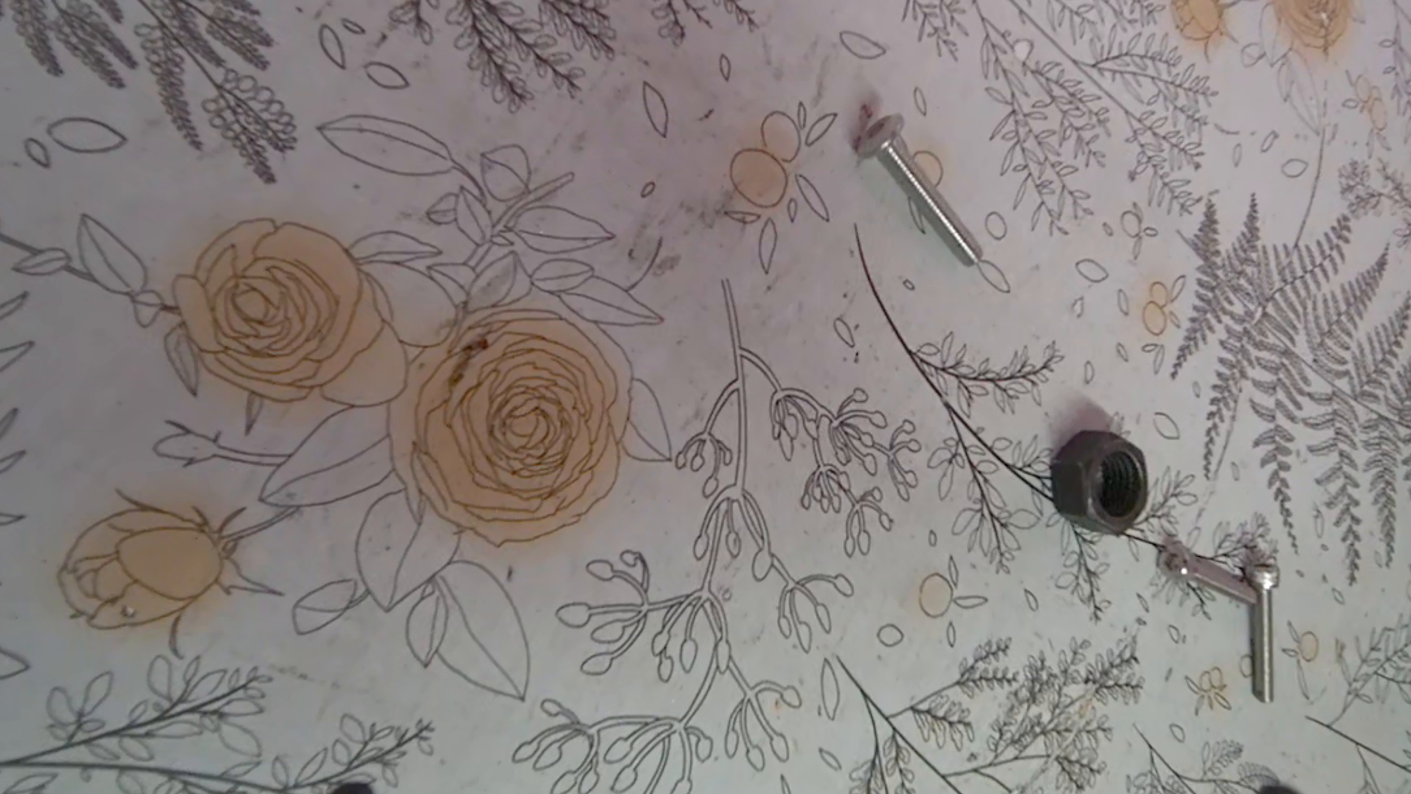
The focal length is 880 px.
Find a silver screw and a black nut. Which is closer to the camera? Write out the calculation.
Silver screw: pixel (884, 134), depth ≈ 18.6 cm
Black nut: pixel (1101, 470), depth ≈ 21.4 cm
Compare the depths: 18.6 < 21.4
Answer: silver screw
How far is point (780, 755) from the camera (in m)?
0.175
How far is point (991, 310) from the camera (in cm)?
20.6
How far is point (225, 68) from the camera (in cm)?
13.8
